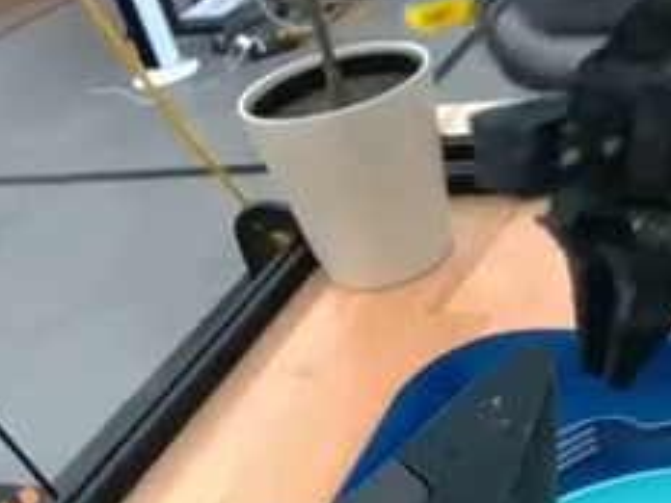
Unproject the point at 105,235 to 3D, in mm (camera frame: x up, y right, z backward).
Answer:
(52, -680, -3117)

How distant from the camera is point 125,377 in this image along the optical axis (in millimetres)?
2355

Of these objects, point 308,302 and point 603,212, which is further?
point 308,302

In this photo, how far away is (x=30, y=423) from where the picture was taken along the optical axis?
91.01 inches

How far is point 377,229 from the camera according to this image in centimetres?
62.5

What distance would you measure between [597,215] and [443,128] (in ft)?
1.562

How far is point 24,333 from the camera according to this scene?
2.714m

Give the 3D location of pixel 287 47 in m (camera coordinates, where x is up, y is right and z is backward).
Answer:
(0.929, -0.193, -4.392)

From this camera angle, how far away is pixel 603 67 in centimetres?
33.9

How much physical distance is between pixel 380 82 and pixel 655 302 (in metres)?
0.311

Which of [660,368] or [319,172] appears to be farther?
[319,172]

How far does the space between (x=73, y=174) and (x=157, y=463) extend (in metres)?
3.226

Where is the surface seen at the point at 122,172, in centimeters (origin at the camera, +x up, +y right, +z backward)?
(28.4, -71.9, -355.0)

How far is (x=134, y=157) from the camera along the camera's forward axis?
3.677 m

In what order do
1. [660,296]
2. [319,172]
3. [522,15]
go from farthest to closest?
[319,172]
[660,296]
[522,15]

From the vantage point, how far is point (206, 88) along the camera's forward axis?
4.141 metres

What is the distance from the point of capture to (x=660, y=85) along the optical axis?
13.47 inches

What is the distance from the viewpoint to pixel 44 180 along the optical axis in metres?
3.719

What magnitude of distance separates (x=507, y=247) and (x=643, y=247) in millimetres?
278

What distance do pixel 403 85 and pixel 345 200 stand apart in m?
0.083

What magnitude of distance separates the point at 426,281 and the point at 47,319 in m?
2.251

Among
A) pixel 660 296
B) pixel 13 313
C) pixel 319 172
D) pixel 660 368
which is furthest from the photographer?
pixel 13 313

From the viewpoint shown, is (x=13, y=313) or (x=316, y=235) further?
(x=13, y=313)
